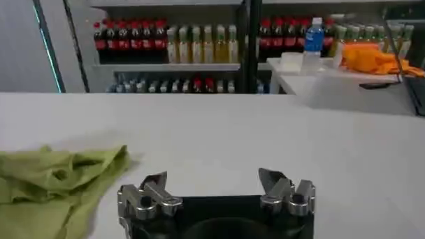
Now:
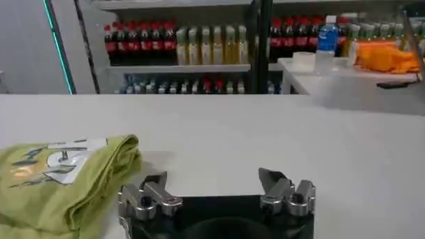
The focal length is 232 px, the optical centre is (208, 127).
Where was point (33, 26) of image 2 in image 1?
[20, 21]
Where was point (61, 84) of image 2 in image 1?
[49, 81]
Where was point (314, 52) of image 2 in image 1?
[302, 52]
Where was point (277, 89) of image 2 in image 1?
[267, 89]
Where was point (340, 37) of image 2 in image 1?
[326, 38]
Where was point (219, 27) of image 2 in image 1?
[209, 26]
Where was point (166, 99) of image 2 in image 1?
[157, 98]
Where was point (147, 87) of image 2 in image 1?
[137, 85]
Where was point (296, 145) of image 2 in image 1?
[281, 144]
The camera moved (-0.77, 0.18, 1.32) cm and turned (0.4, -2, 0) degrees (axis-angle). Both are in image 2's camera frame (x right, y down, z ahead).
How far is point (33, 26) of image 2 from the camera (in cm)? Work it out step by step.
Match in image 1: (20, 21)
Lens distortion: small
Corrected for the turn = (20, 21) rotated by (-0.4, 2, 0) degrees = (34, 26)
Shift in x = 34 - 33 = 1 px, too small to triangulate
Estimated depth ≈ 194.0 cm
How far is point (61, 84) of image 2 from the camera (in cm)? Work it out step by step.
Match in image 1: (49, 81)
Lens distortion: small
Corrected for the turn = (49, 81) rotated by (-0.4, 2, 0) degrees = (61, 84)
Shift in x = 61 - 61 = 0 px, too small to triangulate
Estimated depth ≈ 214.0 cm
